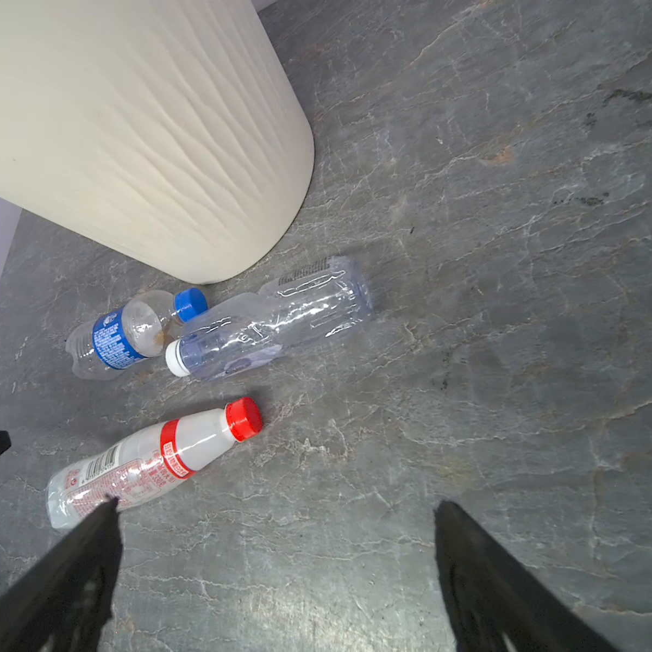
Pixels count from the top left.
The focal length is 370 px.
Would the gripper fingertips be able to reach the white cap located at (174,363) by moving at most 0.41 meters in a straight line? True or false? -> True
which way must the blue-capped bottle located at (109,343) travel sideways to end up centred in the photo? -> Right
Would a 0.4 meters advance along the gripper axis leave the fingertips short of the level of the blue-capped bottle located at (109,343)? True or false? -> False
